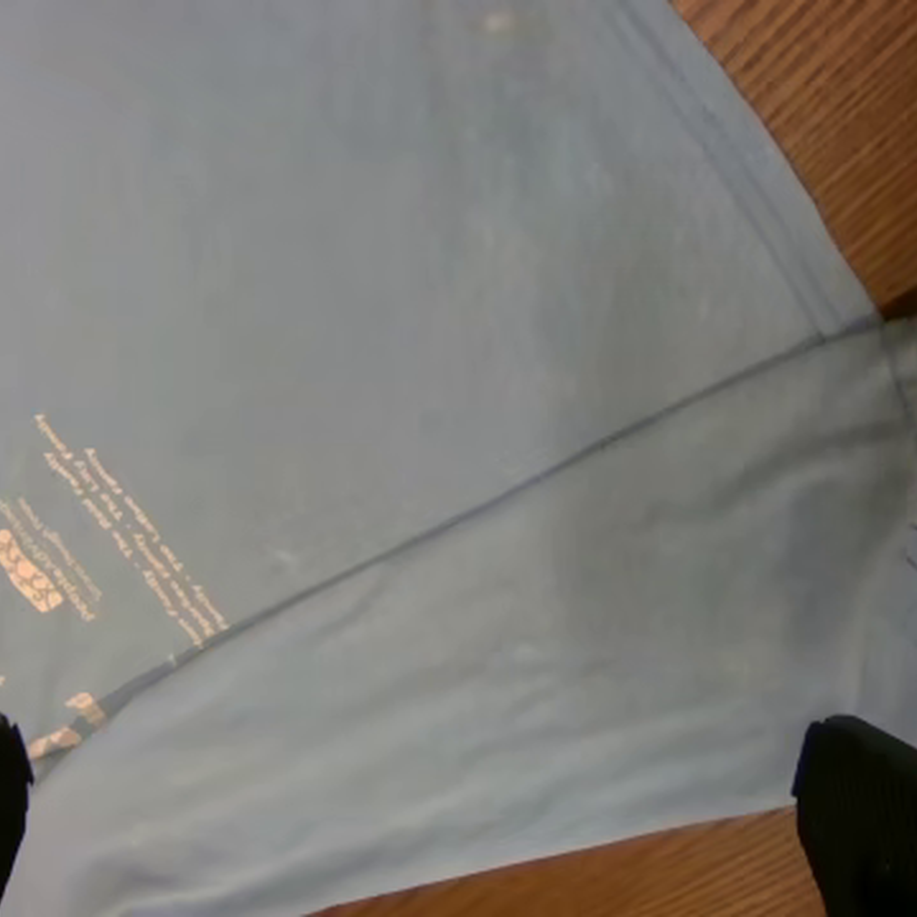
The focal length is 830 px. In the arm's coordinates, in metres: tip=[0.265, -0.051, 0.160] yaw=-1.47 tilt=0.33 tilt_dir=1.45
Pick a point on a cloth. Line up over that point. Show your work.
Cloth: at (319, 424)
Going straight down, the gripper lands at: (592, 382)
Gap right in the picture ≈ -0.090 m
Gap up in the picture ≈ -0.023 m
Picture right, in the arm's axes = (cos(yaw), sin(yaw)) = (cos(-1.47), sin(-1.47)) = (0.101, -0.995)
Picture up, in the arm's axes = (-sin(yaw), cos(yaw)) = (0.995, 0.101)
Move = gap right × picture right + gap up × picture up = -0.090 × (0.101, -0.995) + (-0.023) × (0.995, 0.101) = (-0.032, 0.087) m
Goal = tip + move = (0.265, -0.051) + (-0.032, 0.087) = (0.233, 0.036) m
Distance to move = √((-0.032)² + 0.087²) = 0.093 m
Lined up already (within 0.02 m)? 0.093 ≥ 0.02, so no
